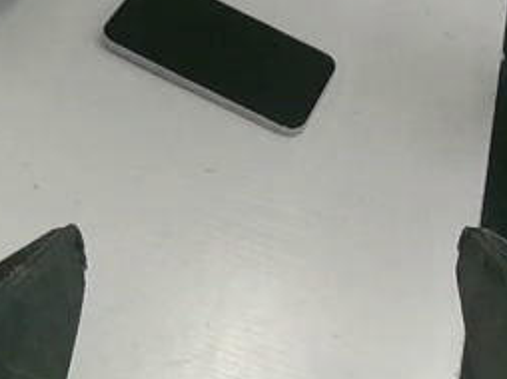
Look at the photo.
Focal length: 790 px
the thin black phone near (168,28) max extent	14.2 cm
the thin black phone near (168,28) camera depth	51.4 cm
